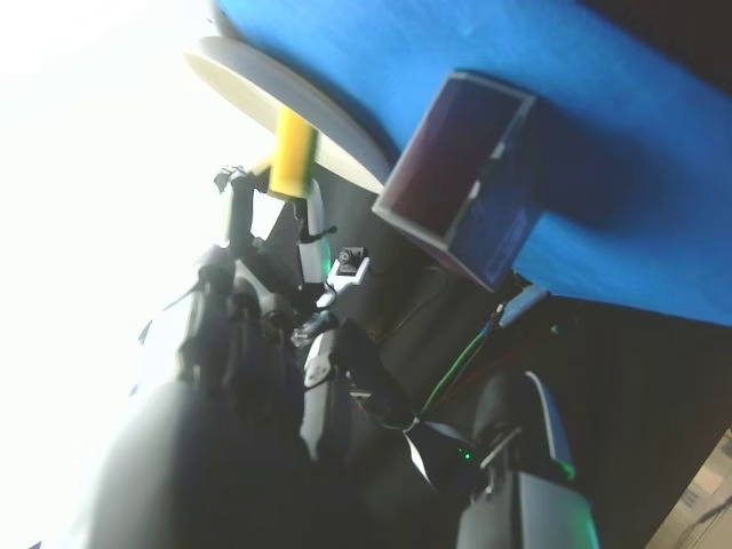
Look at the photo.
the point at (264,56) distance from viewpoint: 174 mm
